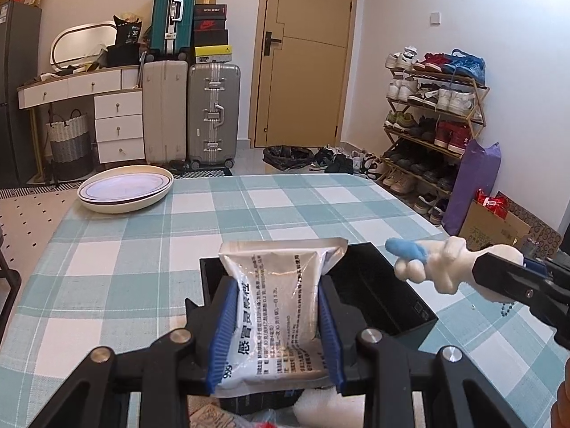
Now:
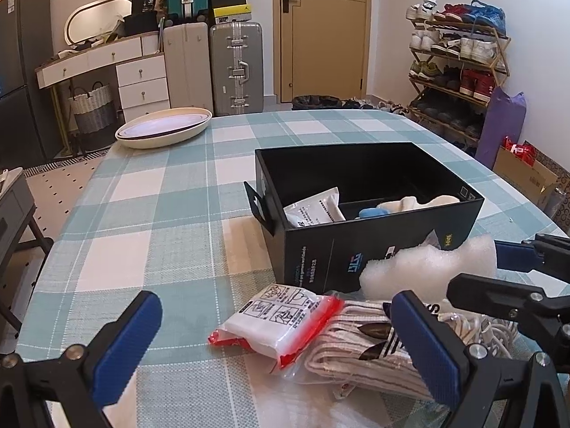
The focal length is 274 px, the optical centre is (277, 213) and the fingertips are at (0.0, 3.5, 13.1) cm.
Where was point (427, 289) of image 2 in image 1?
out of view
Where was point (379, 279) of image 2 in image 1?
[311, 411]
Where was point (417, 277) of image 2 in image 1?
[345, 416]
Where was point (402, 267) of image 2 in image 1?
[332, 407]
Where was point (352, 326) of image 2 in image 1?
out of view
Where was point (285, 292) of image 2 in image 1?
[220, 417]
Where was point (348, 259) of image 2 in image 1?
[283, 388]
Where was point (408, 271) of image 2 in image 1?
[337, 411]
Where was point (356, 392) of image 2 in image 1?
out of view
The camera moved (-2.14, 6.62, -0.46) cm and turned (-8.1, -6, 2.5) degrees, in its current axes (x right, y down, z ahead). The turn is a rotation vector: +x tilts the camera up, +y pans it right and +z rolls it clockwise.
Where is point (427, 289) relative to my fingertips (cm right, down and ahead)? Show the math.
Match in image 1: out of view, so can't triangulate
Depth ≈ 14.2 cm
Right of the camera ≈ 9.0 cm
Down from the camera ≈ 4.6 cm
From the fingertips = (right, down, depth) - fingertips = (9.0, 4.6, 14.2) - (0.0, 3.5, 13.1) = (9.0, 1.1, 1.1) cm
Between the fingers? no
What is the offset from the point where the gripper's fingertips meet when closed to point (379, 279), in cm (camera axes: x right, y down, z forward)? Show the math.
Match in image 1: (311, 411)
Lens distortion: too large to triangulate
Depth ≈ 16.4 cm
Right of the camera ≈ 6.5 cm
Down from the camera ≈ 4.3 cm
From the fingertips = (right, down, depth) - fingertips = (6.5, 4.3, 16.4) - (0.0, 3.5, 13.1) = (6.5, 0.8, 3.3) cm
Between the fingers? no
